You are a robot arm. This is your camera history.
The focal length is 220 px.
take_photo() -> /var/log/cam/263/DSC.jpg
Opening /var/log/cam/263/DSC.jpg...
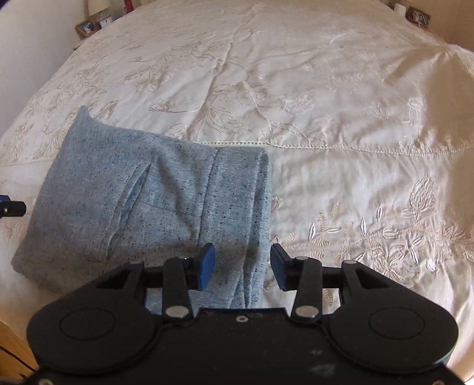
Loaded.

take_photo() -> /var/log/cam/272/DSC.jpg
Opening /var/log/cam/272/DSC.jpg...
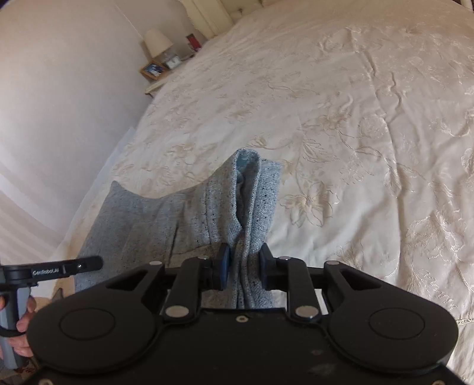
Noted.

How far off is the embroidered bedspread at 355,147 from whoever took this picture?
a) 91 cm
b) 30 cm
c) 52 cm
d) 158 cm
b) 30 cm
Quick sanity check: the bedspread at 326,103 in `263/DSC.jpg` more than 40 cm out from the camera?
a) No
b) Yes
a) No
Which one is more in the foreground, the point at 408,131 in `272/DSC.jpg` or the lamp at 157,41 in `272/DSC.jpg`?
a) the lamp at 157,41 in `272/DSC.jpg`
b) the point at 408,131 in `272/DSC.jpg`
b) the point at 408,131 in `272/DSC.jpg`
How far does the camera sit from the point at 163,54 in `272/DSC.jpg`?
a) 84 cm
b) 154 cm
b) 154 cm
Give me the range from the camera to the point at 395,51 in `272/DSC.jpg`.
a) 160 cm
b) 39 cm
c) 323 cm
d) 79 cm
b) 39 cm
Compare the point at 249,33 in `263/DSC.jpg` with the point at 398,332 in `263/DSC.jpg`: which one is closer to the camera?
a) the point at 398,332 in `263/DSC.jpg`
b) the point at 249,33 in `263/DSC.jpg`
a) the point at 398,332 in `263/DSC.jpg`
